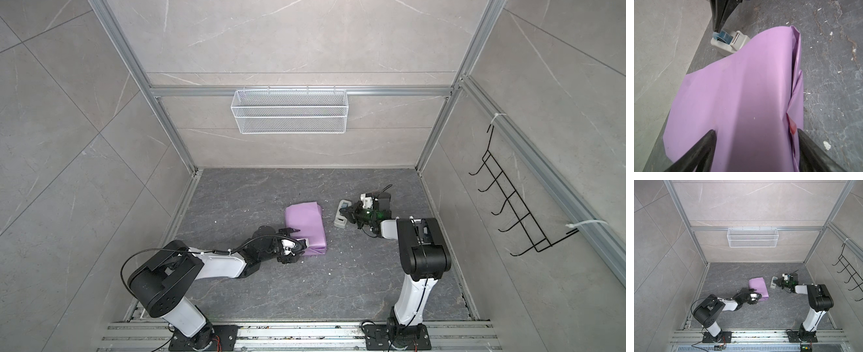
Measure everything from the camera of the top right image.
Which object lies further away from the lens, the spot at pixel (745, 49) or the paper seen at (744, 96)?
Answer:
spot at pixel (745, 49)
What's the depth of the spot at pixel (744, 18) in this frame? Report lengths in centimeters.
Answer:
31.0
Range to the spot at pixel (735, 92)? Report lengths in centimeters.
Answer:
10.2
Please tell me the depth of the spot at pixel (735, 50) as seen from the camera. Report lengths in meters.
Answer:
0.222
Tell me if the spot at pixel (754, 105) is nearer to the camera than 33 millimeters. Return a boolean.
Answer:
false
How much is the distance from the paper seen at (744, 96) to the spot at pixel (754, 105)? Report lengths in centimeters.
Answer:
1.5
